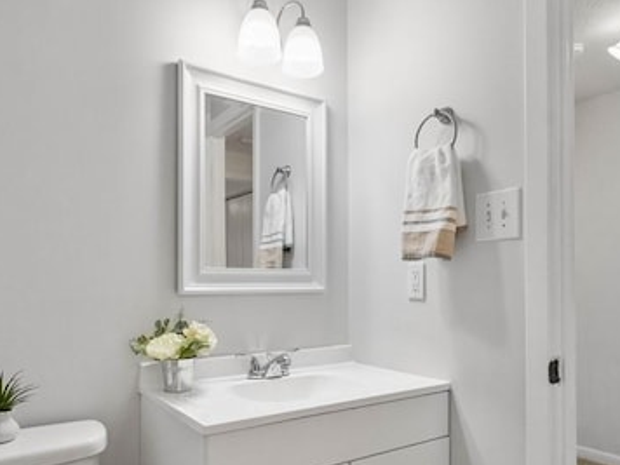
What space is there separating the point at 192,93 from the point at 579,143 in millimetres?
2868

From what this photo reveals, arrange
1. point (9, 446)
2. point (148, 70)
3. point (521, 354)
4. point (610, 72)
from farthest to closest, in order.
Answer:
point (610, 72), point (148, 70), point (521, 354), point (9, 446)

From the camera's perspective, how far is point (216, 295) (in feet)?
5.46

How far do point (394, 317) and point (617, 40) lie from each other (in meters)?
1.97

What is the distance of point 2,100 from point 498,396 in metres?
1.56

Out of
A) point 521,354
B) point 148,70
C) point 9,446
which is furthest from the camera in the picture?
point 148,70

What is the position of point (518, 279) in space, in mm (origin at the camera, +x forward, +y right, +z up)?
(1386, 572, -133)

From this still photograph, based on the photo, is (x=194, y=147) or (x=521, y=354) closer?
(x=521, y=354)

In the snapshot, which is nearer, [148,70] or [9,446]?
[9,446]

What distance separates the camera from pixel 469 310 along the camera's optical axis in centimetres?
151

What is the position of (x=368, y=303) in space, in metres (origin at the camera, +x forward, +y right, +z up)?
(1.90, 0.22, -0.28)

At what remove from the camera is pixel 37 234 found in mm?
1379

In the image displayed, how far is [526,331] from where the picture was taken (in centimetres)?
134

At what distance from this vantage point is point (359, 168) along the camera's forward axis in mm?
1981

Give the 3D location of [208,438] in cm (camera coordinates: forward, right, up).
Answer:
(110, -23, -46)

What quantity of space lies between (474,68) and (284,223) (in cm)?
80

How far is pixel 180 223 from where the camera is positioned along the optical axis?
1.61m

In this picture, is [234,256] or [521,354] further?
[234,256]

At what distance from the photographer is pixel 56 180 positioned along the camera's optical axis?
1.42 m

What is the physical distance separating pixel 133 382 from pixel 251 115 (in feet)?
3.15

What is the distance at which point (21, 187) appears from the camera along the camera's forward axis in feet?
4.49

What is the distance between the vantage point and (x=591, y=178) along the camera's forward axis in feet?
11.1

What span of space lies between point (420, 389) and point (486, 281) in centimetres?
37
